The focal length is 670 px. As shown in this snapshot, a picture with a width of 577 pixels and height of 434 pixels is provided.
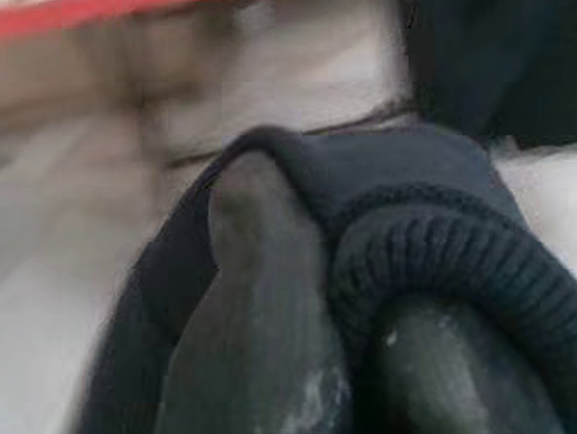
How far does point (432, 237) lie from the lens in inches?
2.40

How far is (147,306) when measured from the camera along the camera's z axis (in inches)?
4.75

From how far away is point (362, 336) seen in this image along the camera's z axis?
2.46 inches

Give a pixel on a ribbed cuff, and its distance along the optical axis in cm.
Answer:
(491, 281), 6.2 cm

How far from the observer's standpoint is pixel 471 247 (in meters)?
0.061

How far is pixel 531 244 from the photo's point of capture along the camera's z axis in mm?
64

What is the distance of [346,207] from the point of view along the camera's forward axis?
0.070 metres
